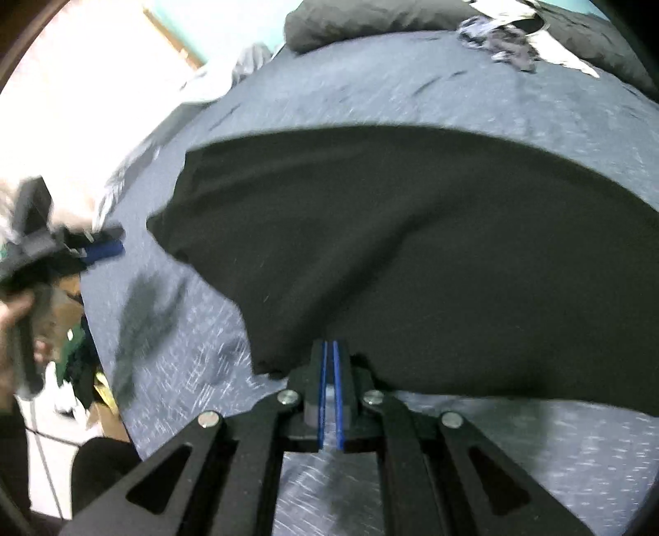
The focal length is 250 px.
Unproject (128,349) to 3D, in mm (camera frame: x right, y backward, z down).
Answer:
(-256, -241, 85)

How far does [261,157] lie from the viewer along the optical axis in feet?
0.871

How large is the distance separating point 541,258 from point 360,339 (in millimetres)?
123

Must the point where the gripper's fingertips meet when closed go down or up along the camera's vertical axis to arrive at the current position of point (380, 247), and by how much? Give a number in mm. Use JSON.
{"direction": "up", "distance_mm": 58}

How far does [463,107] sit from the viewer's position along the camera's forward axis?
0.718ft

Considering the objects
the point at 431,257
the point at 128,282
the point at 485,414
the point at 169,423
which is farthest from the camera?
the point at 128,282

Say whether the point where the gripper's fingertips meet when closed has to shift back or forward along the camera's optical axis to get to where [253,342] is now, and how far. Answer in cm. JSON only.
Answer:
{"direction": "forward", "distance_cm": 2.9}

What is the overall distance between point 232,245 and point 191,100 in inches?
36.29

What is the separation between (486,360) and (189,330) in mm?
239

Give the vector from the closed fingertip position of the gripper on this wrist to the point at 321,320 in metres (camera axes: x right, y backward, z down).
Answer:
(-0.005, -0.022, -0.014)

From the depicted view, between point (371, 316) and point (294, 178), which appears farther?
point (294, 178)

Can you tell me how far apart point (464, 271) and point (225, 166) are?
11.75 inches

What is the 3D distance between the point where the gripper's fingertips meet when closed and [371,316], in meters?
0.032

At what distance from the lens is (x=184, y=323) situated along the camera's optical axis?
0.221 meters

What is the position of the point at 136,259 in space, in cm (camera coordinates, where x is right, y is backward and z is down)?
(-31.7, -32.9, -3.9)

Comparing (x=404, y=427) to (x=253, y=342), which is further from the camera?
(x=253, y=342)

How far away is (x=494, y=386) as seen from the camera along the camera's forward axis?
104mm

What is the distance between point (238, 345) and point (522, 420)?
7.99 inches

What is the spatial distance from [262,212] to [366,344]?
5.99 inches

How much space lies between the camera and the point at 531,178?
13.2cm

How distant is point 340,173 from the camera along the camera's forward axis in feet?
0.685

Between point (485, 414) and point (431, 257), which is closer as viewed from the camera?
point (485, 414)

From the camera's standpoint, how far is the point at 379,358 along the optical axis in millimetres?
130

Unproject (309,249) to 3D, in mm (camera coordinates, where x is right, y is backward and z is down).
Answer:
(-14, -178, -24)

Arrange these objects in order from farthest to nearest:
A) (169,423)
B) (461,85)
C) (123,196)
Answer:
(123,196) → (461,85) → (169,423)

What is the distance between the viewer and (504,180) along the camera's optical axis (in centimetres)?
14.1

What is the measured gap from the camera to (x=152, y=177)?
53.2 centimetres
